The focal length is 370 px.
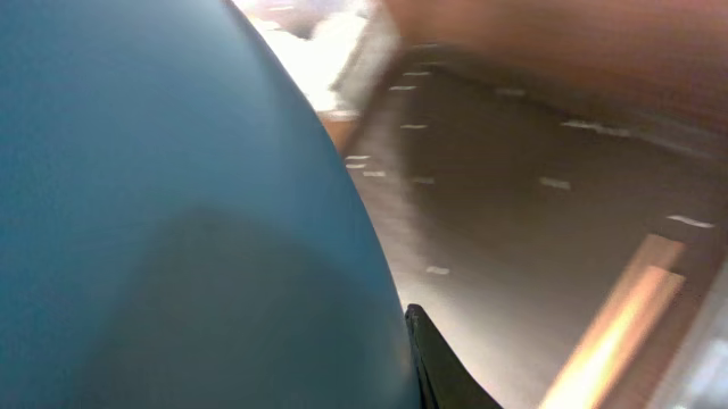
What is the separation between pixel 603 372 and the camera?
0.249 m

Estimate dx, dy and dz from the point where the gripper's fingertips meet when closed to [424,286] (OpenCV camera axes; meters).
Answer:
(0.056, 0.038, 0.226)

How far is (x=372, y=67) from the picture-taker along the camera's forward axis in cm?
36.8

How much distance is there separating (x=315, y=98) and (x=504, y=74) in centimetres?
17.5

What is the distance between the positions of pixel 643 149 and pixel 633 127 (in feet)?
0.060

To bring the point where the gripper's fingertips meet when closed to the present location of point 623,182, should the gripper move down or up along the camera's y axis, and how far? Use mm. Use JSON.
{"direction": "up", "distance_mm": 50}

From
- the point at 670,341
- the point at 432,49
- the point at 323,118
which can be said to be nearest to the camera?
the point at 670,341

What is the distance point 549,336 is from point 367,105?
0.268 meters

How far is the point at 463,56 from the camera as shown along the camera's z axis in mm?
350

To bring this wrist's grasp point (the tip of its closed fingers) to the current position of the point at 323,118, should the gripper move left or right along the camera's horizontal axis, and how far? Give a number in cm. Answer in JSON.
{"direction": "left", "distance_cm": 4.1}

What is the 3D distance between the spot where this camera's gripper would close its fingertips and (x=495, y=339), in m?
0.229

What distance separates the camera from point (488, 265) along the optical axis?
300 millimetres

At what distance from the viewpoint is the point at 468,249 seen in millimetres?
310

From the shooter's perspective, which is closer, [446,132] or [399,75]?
[446,132]

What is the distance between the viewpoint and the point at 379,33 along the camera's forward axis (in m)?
0.353

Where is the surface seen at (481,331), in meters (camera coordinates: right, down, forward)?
(0.096, 0.102, 0.292)

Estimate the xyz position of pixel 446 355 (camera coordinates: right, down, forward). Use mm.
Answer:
(15, 26, 63)

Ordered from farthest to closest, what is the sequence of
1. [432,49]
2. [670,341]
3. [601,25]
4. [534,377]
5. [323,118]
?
[323,118], [432,49], [601,25], [534,377], [670,341]

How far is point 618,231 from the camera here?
0.264m

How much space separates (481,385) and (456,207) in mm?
279

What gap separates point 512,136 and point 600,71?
8.3 cm

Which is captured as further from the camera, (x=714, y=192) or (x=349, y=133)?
(x=349, y=133)

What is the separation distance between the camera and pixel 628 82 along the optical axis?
0.933 ft

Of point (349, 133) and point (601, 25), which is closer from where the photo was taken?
point (601, 25)

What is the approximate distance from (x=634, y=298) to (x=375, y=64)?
11.50 inches

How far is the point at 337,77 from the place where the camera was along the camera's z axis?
1.101ft

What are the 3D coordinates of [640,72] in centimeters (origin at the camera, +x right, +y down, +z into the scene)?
(21.6, -10.1, 28.2)
